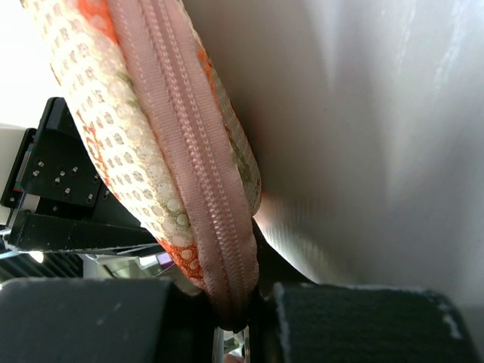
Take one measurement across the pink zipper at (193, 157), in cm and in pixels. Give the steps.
Real span ≈ 1.5 cm
Opposite edges: (168, 165), (230, 146)
Span in pixels = √((230 - 168)² + (165 - 146)²) = 65 px
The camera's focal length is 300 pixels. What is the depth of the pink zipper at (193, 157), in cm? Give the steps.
Distance from the camera = focal length × real span / span in pixels = 300 × 1.5 / 65 = 6.9 cm
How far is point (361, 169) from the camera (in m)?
0.074
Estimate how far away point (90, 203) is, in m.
0.195
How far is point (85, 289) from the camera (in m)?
0.035
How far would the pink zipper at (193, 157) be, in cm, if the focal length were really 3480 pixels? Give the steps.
Distance from the camera = focal length × real span / span in pixels = 3480 × 1.5 / 65 = 80.3 cm
